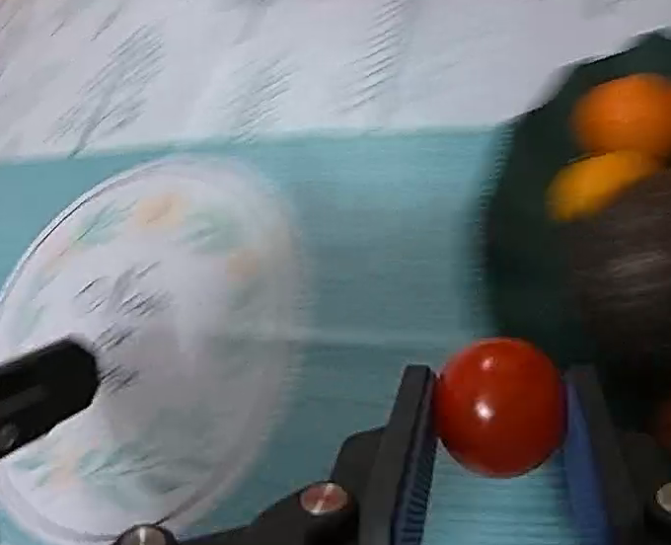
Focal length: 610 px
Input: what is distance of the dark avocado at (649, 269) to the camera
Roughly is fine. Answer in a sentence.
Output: The camera is separated from the dark avocado at (649, 269) by 15 cm.
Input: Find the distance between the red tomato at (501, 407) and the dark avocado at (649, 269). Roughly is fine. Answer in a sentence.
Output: The Euclidean distance from the red tomato at (501, 407) to the dark avocado at (649, 269) measures 8 cm.
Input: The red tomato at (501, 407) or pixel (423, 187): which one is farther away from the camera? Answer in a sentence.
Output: Comparing pixel (423, 187) and the red tomato at (501, 407), the more distant object is pixel (423, 187).
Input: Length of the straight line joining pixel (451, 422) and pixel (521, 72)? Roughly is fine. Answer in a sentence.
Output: A string stretched from pixel (451, 422) to pixel (521, 72) would measure 23 cm.
